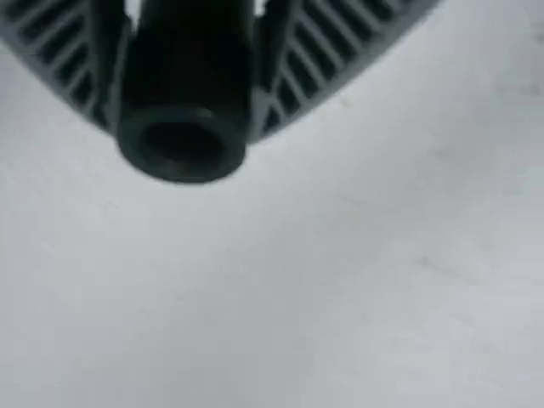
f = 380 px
1. Depth reading at the surface at x=175, y=155?
1) 1.8 cm 2) 3.9 cm 3) 8.5 cm
3
2. From where this photo was taken, how far away is the surface at x=210, y=36?
1) 7.5 cm 2) 12.4 cm
1
3. Less than 3 cm from the camera: is that where the surface at x=70, y=78 is?
1) No 2) Yes
1
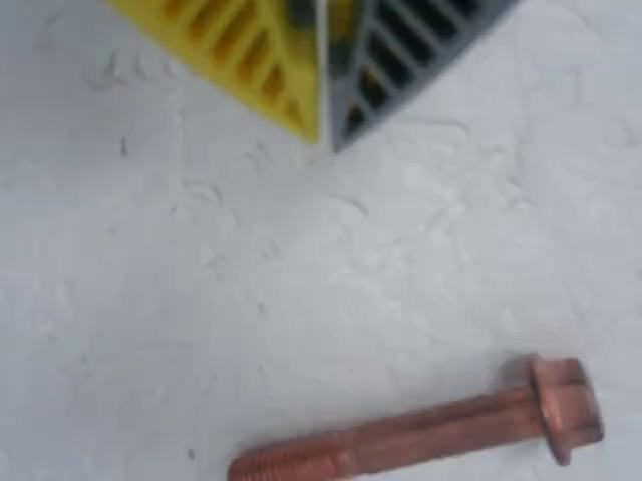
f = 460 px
4. Depth reading at the surface at x=302, y=428?
1) 7.7 cm 2) 28.1 cm 3) 14.7 cm 4) 53.8 cm
3
5. From where this photo was taken, how far away is the surface at x=298, y=216?
1) 6.0 cm 2) 14.8 cm 3) 9.4 cm 4) 23.2 cm
2
